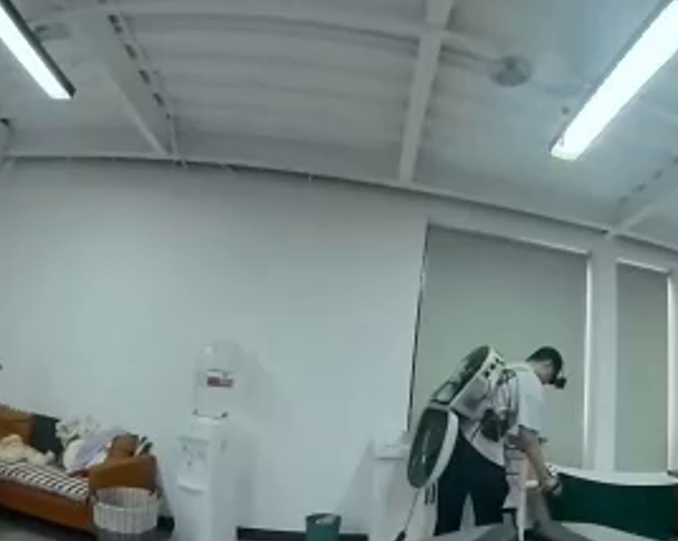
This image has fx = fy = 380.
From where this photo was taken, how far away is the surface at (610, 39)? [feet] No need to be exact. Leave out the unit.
5
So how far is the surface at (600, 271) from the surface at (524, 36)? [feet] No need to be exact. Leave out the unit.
7
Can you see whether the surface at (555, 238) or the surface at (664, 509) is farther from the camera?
surface at (555, 238)
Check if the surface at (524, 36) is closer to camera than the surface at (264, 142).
yes
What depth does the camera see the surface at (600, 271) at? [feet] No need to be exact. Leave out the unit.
9
